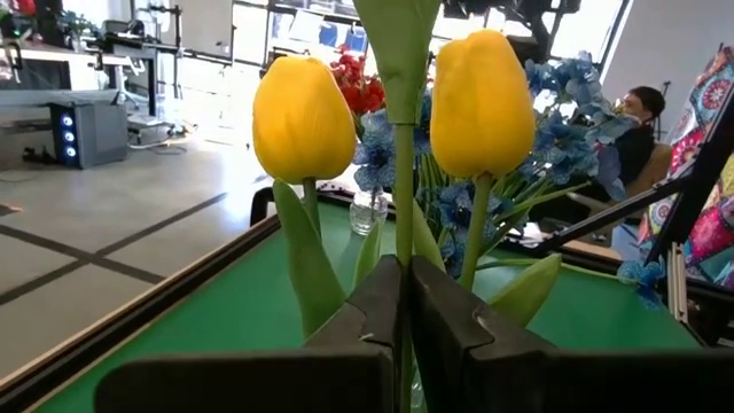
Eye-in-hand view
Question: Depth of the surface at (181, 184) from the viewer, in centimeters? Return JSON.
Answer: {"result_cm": 301.2}

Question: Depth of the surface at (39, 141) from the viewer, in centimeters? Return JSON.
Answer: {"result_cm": 299.4}

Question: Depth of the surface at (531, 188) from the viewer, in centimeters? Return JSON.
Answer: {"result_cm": 25.4}

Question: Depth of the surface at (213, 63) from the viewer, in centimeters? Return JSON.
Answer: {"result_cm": 447.5}

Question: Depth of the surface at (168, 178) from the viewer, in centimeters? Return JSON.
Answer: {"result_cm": 306.1}

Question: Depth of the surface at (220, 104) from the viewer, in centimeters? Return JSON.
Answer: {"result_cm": 463.7}

